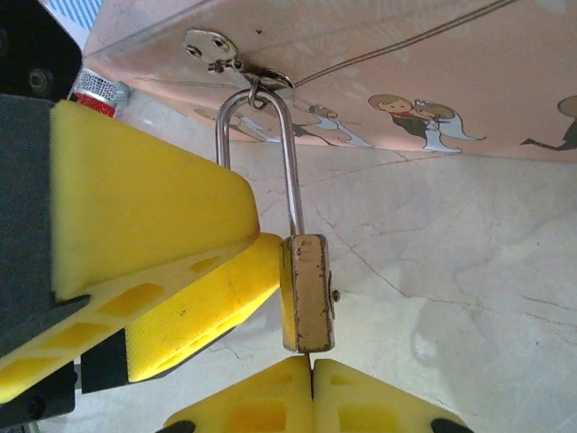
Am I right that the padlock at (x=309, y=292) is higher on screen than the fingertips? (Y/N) Y
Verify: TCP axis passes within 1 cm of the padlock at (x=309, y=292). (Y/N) N
